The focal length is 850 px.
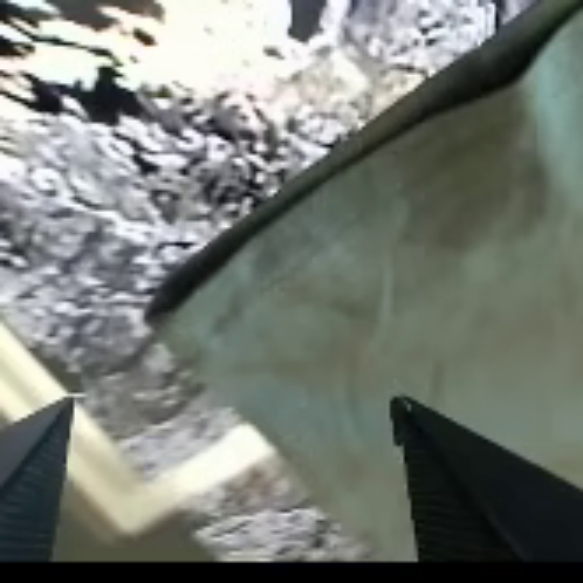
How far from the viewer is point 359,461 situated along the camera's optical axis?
0.766 ft

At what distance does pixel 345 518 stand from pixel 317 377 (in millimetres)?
58

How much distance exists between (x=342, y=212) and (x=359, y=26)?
3.9 cm

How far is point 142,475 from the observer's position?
21.8 cm

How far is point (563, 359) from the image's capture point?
0.793 feet

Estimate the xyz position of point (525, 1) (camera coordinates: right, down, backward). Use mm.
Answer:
(49, -61, -182)

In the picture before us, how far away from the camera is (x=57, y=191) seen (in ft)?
0.562

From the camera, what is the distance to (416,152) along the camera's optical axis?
185 mm

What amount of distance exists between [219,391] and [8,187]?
7.1 cm

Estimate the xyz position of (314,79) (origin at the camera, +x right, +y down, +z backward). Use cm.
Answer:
(0.5, -4.5, -17.7)

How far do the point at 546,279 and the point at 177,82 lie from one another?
0.361 feet

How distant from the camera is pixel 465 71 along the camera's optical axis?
18.2 cm

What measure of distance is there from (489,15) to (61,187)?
97 mm

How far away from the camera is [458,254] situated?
205 millimetres

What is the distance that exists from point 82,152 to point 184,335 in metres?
0.050

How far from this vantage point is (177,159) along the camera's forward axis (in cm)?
17.7

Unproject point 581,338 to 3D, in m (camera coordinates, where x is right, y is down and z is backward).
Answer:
(0.080, 0.013, -0.239)

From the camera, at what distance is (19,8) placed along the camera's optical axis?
15.2 centimetres
